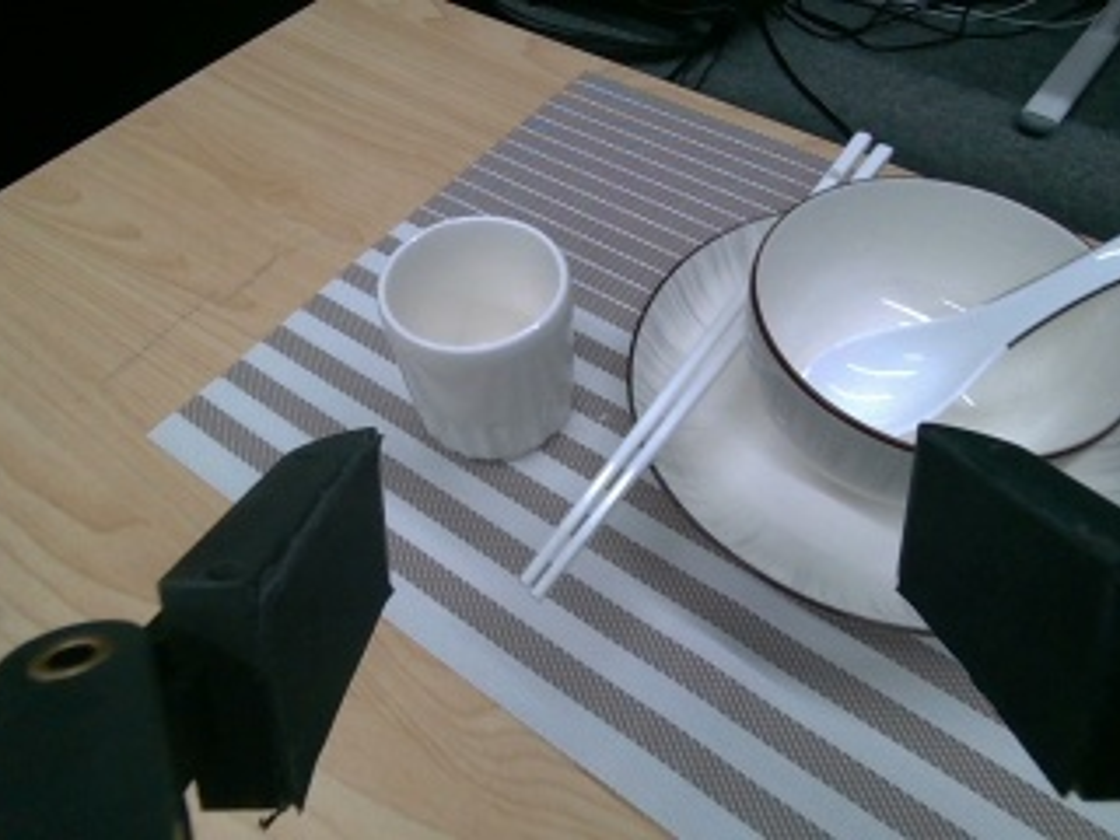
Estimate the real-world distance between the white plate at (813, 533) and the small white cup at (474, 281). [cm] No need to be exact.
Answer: about 15 cm
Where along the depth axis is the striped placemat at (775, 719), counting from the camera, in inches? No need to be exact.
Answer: about 9 in
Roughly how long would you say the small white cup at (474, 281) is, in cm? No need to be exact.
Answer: about 8 cm
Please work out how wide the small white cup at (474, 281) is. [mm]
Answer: about 60 mm
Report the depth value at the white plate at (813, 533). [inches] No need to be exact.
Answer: about 10 in
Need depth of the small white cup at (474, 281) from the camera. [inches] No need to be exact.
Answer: about 11 in
